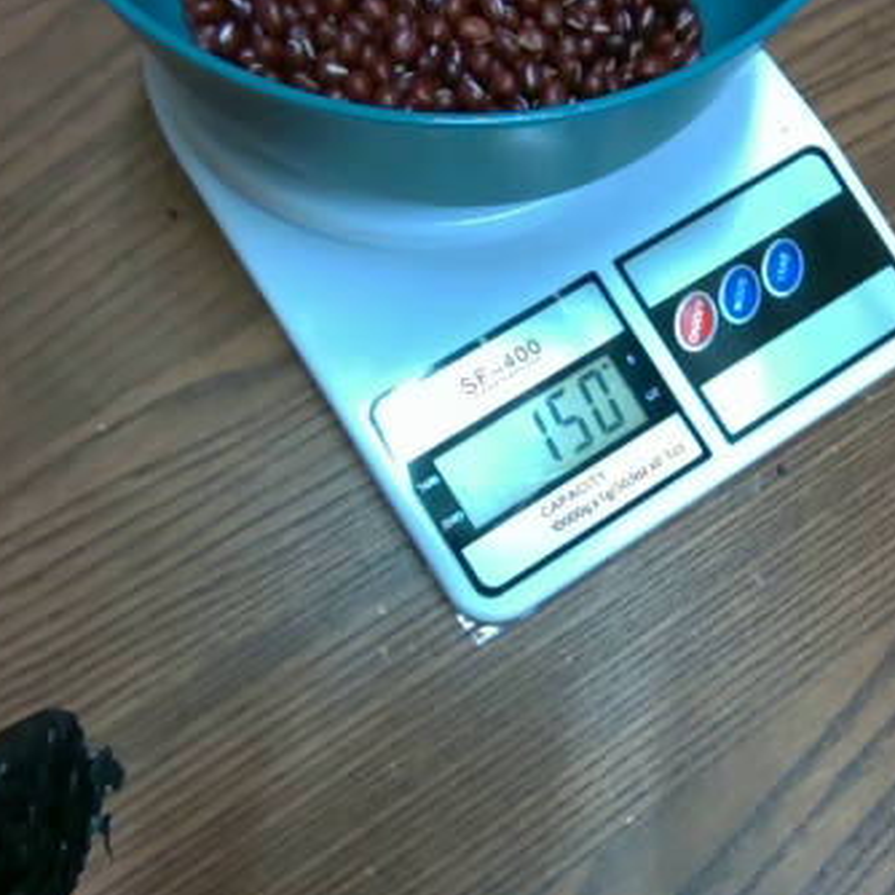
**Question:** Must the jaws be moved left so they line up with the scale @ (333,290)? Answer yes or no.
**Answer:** Yes.

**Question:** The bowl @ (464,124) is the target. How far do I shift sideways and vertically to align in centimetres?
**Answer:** 0.9cm to the left, 5.9cm up.

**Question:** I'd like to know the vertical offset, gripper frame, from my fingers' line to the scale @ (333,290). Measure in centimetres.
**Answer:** 1.3cm up.

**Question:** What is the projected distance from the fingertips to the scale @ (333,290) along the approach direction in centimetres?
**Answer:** About 14.3cm.

